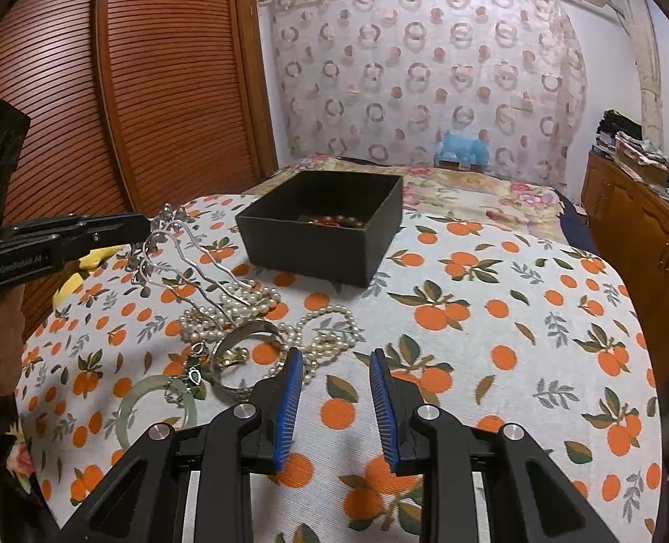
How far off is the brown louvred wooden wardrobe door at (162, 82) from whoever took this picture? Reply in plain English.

Measured from the camera, the brown louvred wooden wardrobe door at (162, 82) is 739 millimeters away.

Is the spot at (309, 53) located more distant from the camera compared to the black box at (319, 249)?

yep

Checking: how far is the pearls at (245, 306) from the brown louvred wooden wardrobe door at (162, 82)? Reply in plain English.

As the crow flies, the pearls at (245, 306) to the brown louvred wooden wardrobe door at (162, 82) is 1059 millimeters.

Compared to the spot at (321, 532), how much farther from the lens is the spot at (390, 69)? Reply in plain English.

Relative to the camera, the spot at (390, 69) is deeper than the spot at (321, 532) by 1526 millimeters.

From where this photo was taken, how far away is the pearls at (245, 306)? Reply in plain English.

The depth of the pearls at (245, 306) is 232 millimeters.

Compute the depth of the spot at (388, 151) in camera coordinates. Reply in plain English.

The estimated depth of the spot at (388, 151) from the camera is 2014 millimeters.

